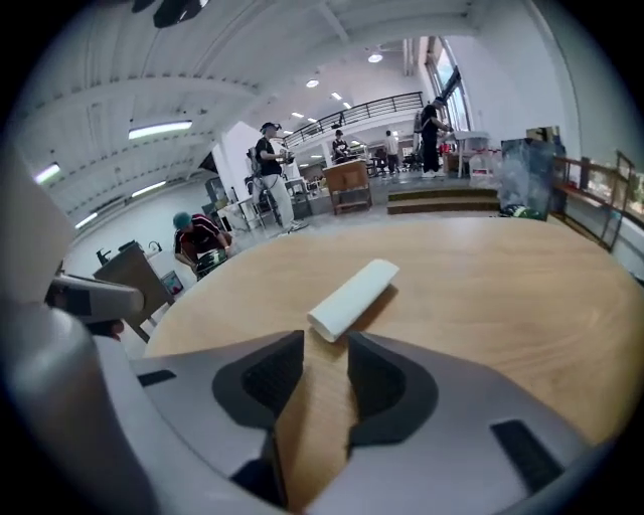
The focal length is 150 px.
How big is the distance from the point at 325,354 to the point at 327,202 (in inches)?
113.64

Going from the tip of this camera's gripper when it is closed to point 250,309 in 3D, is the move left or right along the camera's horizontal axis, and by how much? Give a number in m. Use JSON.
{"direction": "left", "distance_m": 0.104}

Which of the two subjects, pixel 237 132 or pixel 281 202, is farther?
pixel 237 132

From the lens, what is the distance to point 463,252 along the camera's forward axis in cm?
17.8

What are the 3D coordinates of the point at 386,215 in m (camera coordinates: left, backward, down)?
(-0.769, -1.815, -0.539)

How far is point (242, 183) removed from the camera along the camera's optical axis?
11.365 ft

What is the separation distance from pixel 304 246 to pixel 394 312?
252mm

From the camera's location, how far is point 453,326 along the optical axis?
10.4 cm

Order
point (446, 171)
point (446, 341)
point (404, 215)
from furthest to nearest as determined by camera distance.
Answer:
point (446, 171) → point (404, 215) → point (446, 341)

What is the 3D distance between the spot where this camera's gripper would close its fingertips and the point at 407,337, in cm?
7.9

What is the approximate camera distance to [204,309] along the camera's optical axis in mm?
233

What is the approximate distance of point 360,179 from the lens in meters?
1.995

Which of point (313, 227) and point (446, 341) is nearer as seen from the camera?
point (446, 341)

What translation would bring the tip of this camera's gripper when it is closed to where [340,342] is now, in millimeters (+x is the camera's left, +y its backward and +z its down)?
(-20, -23, 25)

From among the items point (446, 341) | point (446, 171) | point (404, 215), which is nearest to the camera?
point (446, 341)

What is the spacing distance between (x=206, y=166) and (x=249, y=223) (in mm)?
3083

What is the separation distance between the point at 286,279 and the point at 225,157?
4.405 m

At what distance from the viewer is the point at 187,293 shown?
0.320 m

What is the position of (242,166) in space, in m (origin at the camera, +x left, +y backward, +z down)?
(2.376, -3.609, -2.602)

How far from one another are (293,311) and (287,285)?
6.2 centimetres

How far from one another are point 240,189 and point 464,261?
4420 mm

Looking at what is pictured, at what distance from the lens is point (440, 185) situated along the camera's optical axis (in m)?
1.750

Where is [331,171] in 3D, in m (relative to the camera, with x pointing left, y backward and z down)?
(-0.082, -2.075, -1.286)

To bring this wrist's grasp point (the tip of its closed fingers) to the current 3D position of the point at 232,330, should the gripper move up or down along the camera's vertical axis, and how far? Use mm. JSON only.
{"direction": "down", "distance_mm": 43}

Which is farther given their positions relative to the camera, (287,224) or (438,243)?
(287,224)

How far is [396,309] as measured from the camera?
0.142 m

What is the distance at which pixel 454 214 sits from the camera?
1.352m
